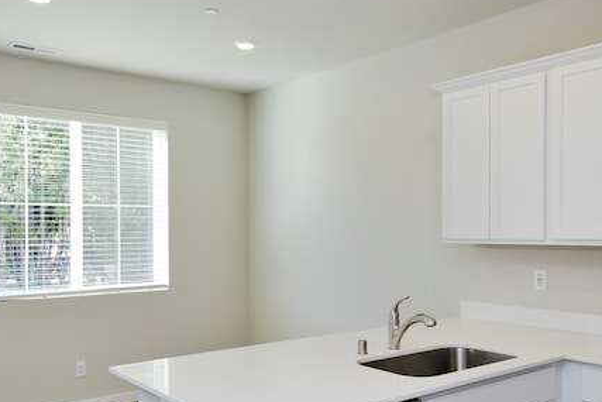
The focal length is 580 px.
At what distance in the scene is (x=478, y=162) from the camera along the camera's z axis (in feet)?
10.3

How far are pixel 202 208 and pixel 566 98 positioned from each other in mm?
3306

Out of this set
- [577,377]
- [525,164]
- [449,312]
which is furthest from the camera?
[449,312]

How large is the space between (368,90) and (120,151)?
209 centimetres

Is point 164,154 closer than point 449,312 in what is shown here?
No

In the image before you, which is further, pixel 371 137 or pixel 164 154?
pixel 164 154

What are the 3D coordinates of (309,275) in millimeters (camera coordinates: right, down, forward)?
(70, 619, 4772)

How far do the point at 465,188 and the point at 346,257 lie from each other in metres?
1.42

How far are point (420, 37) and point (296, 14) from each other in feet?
2.94

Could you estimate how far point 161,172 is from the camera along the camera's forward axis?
16.6 ft

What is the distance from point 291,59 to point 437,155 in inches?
53.5

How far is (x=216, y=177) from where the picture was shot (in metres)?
5.34

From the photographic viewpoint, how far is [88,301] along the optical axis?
15.0 ft

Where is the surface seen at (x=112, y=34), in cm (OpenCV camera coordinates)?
(-121, -106, 380)

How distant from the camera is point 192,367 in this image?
227 cm

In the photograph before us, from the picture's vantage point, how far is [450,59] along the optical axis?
12.2 ft

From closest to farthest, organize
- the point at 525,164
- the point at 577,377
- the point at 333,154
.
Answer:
the point at 577,377 < the point at 525,164 < the point at 333,154

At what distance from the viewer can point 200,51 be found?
4.17 m

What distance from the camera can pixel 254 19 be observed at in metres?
3.52

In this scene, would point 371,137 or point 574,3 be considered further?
point 371,137

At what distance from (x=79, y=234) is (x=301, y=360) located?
9.29ft

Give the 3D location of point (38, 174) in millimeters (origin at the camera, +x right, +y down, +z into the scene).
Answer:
(-1977, -199, 4397)

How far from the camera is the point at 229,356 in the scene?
2.47 meters
